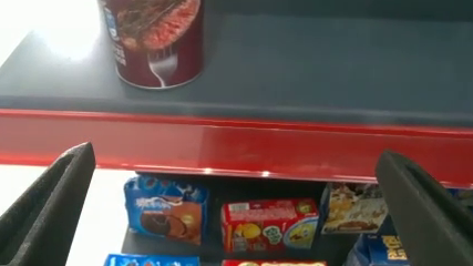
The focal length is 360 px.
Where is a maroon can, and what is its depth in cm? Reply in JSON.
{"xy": [153, 3], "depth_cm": 21.2}
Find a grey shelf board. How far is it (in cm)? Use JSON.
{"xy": [364, 49], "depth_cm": 28.3}
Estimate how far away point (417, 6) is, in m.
0.331
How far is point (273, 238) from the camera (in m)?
0.580
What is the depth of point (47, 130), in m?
0.249
